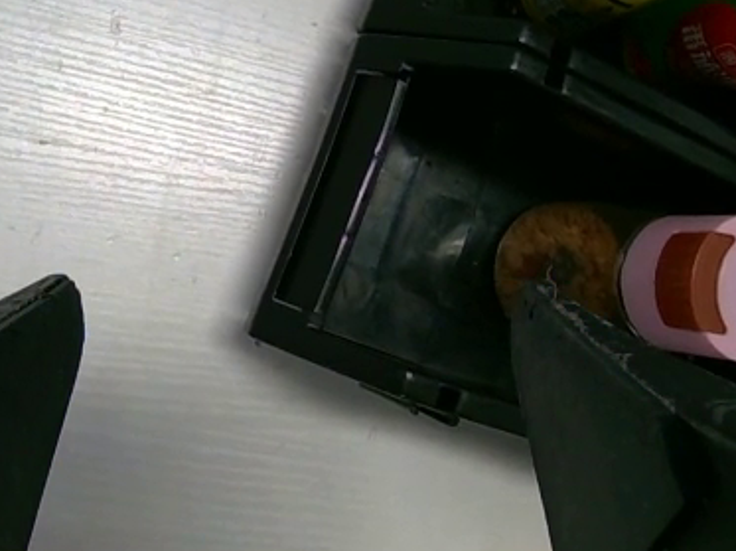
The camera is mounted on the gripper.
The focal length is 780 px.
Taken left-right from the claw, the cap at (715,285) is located 12.6 centimetres right.
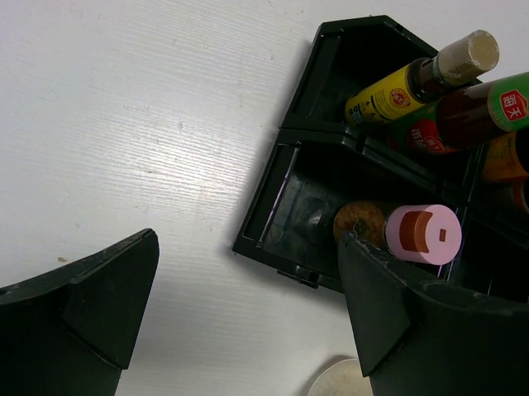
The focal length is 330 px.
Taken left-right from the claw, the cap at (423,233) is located 12.9 centimetres right.
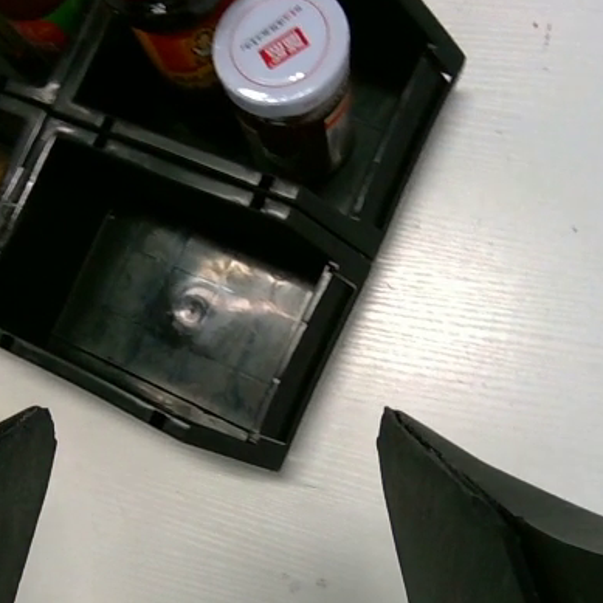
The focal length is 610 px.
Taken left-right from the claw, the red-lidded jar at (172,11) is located 2.5 centimetres left.
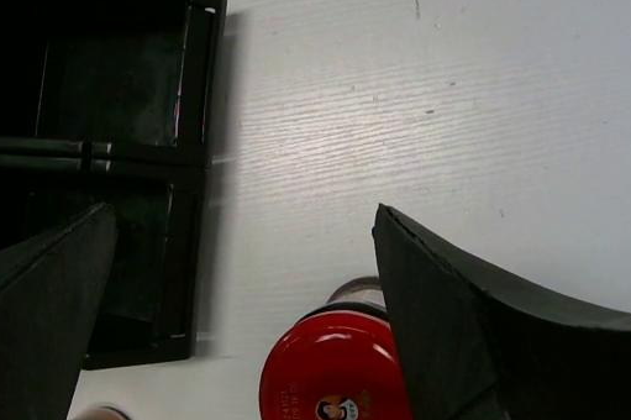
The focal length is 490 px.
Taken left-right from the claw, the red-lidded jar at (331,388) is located 3.1 centimetres right.
